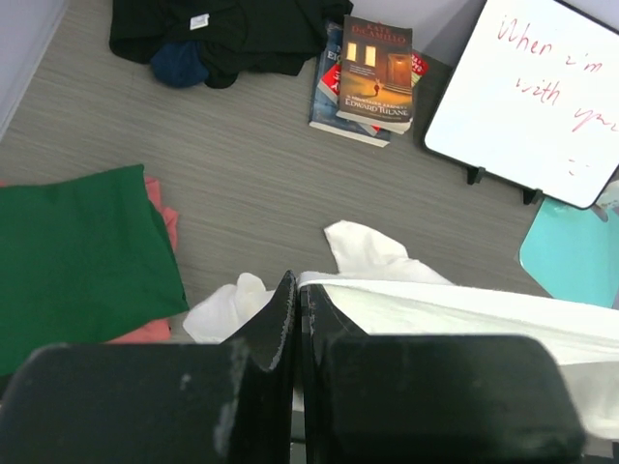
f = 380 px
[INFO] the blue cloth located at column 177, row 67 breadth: 6.8 cm
